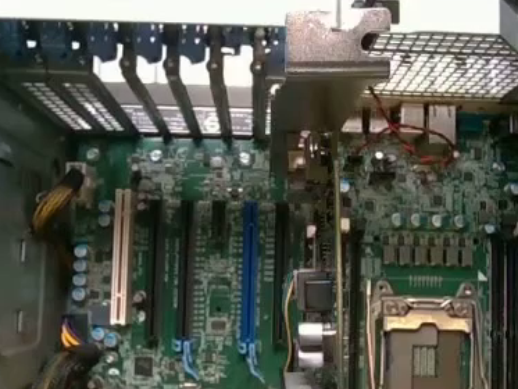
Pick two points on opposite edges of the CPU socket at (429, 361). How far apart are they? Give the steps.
True span ≈ 7.5 cm
Edges: (368, 361), (482, 361)
Span in pixels = 482 - 368 = 114 px
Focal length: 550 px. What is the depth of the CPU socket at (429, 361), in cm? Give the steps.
Depth = focal length * true span / span in pixels = 550 * 7.5 / 114 = 36.2 cm
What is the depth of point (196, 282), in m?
0.358
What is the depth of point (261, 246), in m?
0.360
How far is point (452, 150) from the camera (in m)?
0.356
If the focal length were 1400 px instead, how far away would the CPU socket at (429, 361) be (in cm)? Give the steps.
Depth = focal length * true span / span in pixels = 1400 * 7.5 / 114 = 92.1 cm
